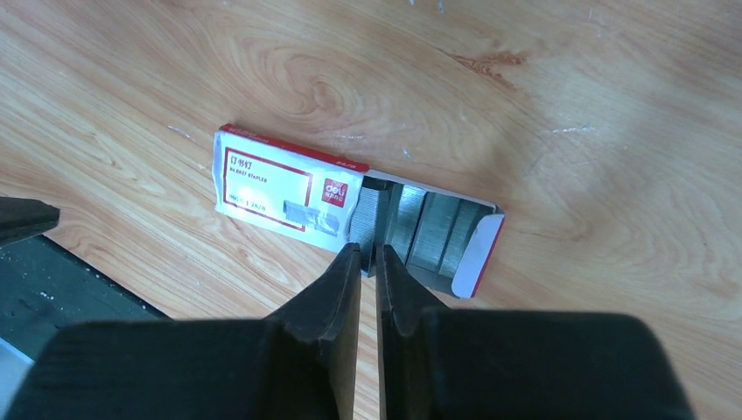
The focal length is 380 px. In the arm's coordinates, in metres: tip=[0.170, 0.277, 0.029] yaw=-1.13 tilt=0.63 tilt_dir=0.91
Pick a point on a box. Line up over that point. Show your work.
Box: pixel (310, 194)
Going straight down, the gripper lands at: (367, 236)
Offset right in the image ≈ -0.021 m
Offset up in the image ≈ 0.021 m
Image right, in the arm's axes = (cos(yaw), sin(yaw)) = (cos(-1.13), sin(-1.13)) = (0.427, -0.904)
Image up, in the arm's axes = (-sin(yaw), cos(yaw)) = (0.904, 0.427)
Move = offset right · image right + offset up · image up = -0.021 · (0.427, -0.904) + 0.021 · (0.904, 0.427) = (0.010, 0.028) m
Goal = tip + move = (0.170, 0.277) + (0.010, 0.028) = (0.180, 0.305) m
Length of the move = √(0.010² + 0.028²) = 0.030 m
Lined up already (within 0.02 m)? 0.030 ≥ 0.02, so no
